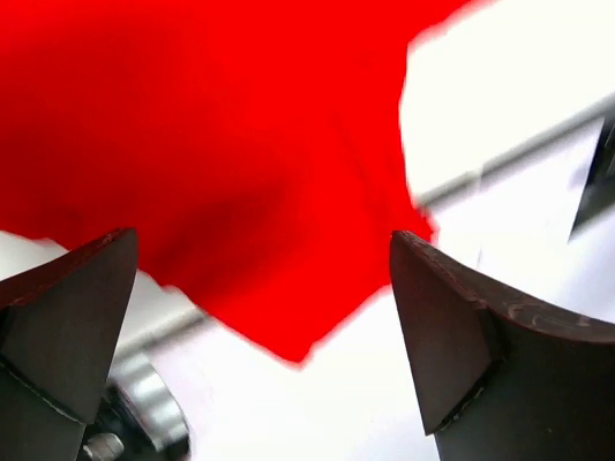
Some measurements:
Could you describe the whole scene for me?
A large piece of bright fabric fills much of the upper and middle part of the view, lying on a white surface with thin dark lines across it. Two dark gripper fingers come in from the lower left and lower right. A blurry silver and black object sits at the bottom left, and something dark is at the right edge.
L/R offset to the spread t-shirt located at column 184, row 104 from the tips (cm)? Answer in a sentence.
For the fingers to line up with the spread t-shirt located at column 184, row 104, the hand should shift 3.7 centimeters left.
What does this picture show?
It shows a blurry close view of a red cloth on a white surface, with two dark gripper fingers reaching in from the lower corners.
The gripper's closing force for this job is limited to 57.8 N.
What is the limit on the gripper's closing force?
The closing force is limited to 57.8 N.
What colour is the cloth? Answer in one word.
Red
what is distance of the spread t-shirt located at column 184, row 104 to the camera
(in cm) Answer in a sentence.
The distance between the camera and the spread t-shirt located at column 184, row 104 comes out to 20.4 centimeters.
